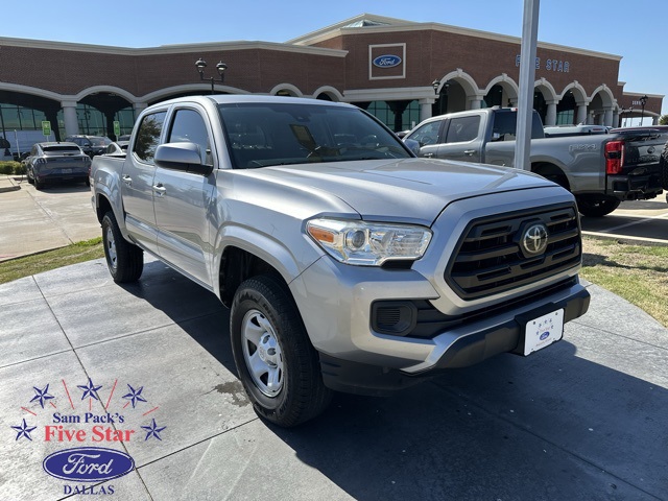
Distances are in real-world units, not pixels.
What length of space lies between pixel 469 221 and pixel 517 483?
1.29 metres

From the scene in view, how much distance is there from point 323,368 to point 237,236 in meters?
0.97

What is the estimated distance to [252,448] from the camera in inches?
108

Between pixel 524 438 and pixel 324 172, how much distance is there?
1883mm

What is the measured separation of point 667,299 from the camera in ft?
15.7

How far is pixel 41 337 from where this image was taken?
14.3 ft

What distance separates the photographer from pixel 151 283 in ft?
19.4

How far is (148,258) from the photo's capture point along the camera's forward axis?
23.6 feet

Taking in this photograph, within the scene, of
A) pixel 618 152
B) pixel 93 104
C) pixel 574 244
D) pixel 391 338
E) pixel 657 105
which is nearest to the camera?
pixel 391 338

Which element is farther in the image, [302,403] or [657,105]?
[657,105]

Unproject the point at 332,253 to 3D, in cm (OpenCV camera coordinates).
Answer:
(-1, 1, 233)

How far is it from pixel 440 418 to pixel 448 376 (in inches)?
21.6

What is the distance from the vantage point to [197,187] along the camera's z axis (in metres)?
3.51

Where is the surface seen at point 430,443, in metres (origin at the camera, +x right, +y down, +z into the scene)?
(0.53, 1.06, 2.76)

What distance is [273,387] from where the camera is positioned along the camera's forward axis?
2.90 m

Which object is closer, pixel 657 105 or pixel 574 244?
pixel 574 244

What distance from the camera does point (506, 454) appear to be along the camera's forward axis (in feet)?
8.65

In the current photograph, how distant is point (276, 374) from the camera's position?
2.90 metres

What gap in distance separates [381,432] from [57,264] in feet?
19.9

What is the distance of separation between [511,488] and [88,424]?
95.1 inches

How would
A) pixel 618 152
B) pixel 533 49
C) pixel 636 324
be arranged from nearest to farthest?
pixel 636 324
pixel 533 49
pixel 618 152

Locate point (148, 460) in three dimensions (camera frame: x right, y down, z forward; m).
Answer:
(-0.99, 1.12, 2.68)

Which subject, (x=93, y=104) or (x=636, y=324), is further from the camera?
(x=93, y=104)
